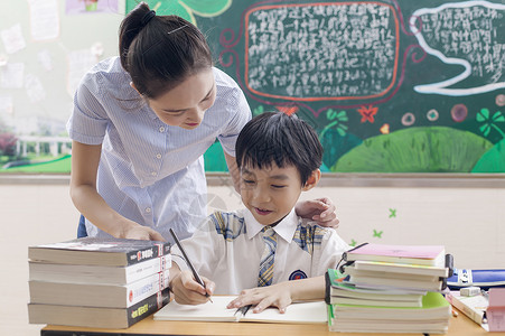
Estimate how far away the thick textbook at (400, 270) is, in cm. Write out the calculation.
Opposite edges: (354, 264), (448, 273)
Actual size ≈ 17.8 cm
Apparent size = √((448 − 354)² + (273 − 264)²) = 94 px
Focal length ≈ 490 px
Depth = focal length × actual size ÷ apparent size = 490 × 17.8 ÷ 94 = 92.8 cm
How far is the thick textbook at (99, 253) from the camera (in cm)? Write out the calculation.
Opposite edges: (27, 251), (170, 251)
Actual size ≈ 28.9 cm
Apparent size = 170 − 27 = 143 px
Depth = focal length × actual size ÷ apparent size = 490 × 28.9 ÷ 143 = 99.0 cm
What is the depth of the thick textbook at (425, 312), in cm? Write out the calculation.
Opposite edges: (335, 314), (450, 304)
Actual size ≈ 22.0 cm
Apparent size = √((450 − 335)² + (314 − 304)²) = 115 px
Depth = focal length × actual size ÷ apparent size = 490 × 22.0 ÷ 115 = 93.7 cm
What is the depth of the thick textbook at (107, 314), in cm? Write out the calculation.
Opposite edges: (28, 317), (169, 301)
Actual size ≈ 28.5 cm
Apparent size = √((169 − 28)² + (317 − 301)²) = 142 px
Depth = focal length × actual size ÷ apparent size = 490 × 28.5 ÷ 142 = 98.3 cm
